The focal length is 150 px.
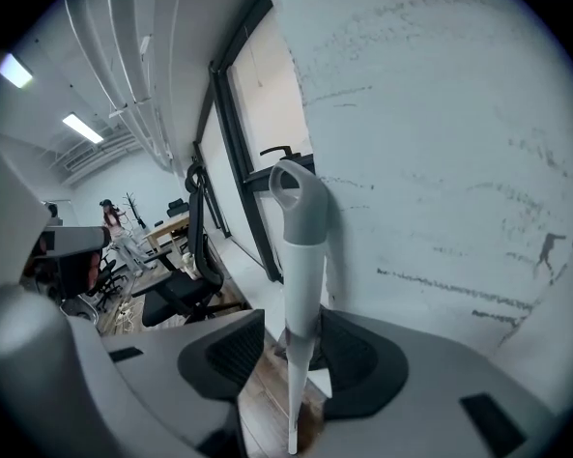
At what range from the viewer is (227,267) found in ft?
5.523

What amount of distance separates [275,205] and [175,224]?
4.664 ft

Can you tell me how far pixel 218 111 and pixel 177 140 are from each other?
5.371 feet

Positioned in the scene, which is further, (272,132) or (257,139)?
(257,139)

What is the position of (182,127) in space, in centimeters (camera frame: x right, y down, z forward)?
(-126.3, -125.6, 136.8)

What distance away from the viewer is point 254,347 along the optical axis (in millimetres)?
75

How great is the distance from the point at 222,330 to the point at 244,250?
6.571 feet

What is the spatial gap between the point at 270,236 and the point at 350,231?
1.033m

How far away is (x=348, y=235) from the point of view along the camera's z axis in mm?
70

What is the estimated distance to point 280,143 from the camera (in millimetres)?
592

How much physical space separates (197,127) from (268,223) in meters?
1.732

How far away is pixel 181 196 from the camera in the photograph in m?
3.355

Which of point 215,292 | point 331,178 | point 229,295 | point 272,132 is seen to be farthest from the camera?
point 229,295

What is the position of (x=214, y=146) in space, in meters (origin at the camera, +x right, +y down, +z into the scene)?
(-0.762, -0.890, 1.371)

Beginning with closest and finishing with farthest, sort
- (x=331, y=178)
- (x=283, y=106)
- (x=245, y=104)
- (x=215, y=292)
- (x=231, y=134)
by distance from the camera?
(x=331, y=178), (x=283, y=106), (x=245, y=104), (x=231, y=134), (x=215, y=292)

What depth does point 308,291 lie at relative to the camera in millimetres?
74

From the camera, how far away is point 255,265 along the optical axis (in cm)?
155.7

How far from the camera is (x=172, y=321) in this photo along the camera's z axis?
3.385 ft

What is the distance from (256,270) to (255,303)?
1.453ft

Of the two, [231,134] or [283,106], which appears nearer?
[283,106]

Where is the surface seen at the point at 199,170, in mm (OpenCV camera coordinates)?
(-535, -366, 799)

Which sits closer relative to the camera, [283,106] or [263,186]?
[283,106]

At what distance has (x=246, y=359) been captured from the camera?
6.6 centimetres
